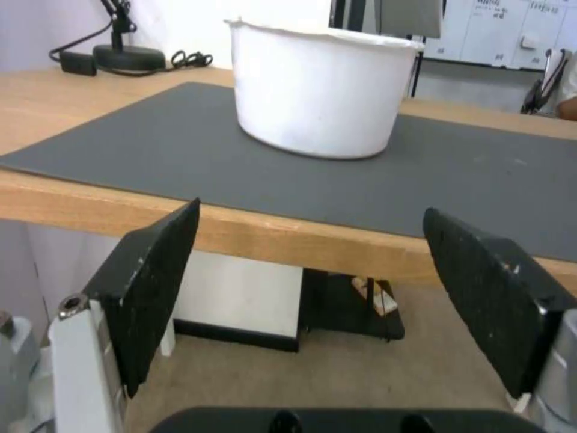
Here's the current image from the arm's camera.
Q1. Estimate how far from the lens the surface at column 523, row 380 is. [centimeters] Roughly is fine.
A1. ~8 centimeters

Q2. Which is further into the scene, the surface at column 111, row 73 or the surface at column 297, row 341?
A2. the surface at column 297, row 341

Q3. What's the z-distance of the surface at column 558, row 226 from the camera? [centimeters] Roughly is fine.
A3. ~25 centimeters

